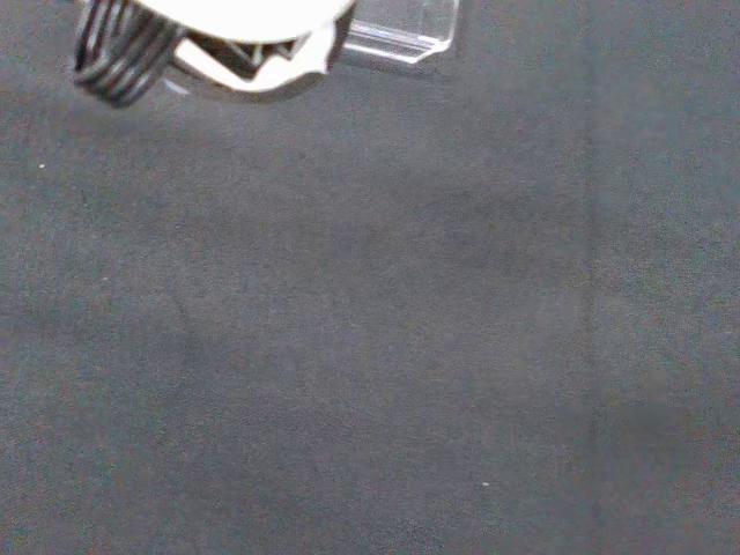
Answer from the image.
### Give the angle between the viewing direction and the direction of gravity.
roughly 33°

